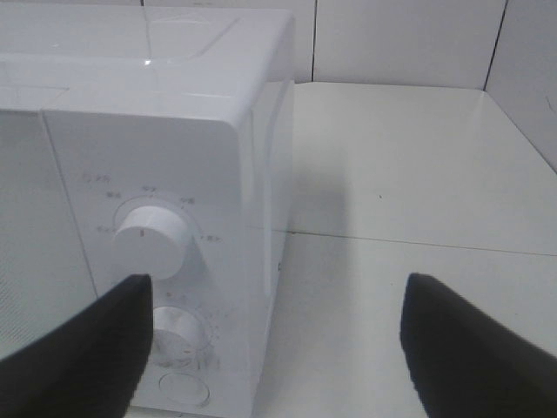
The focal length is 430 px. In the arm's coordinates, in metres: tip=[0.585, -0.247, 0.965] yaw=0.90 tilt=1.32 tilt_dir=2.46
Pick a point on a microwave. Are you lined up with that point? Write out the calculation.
Microwave: pixel (151, 112)
Going straight down, the gripper lands: below the picture
Error right in the picture ≈ -0.057 m
Error up in the picture ≈ 0.108 m
Picture right, in the arm's axes = (cos(yaw), sin(yaw)) = (cos(0.90), sin(0.90)) = (0.622, 0.783)
Picture up, in the arm's axes = (-sin(yaw), cos(yaw)) = (-0.783, 0.622)
Move = error right * picture right + error up * picture up = -0.057 * (0.622, 0.783) + 0.108 * (-0.783, 0.622) = (-0.120, 0.023) m
Goal = tip + move = (0.585, -0.247) + (-0.120, 0.023) = (0.465, -0.224) m
Distance to move = sqrt((-0.120)^2 + 0.023^2) = 0.122 m
Lined up (within 0.02 m)? 0.122 >= 0.02, so no
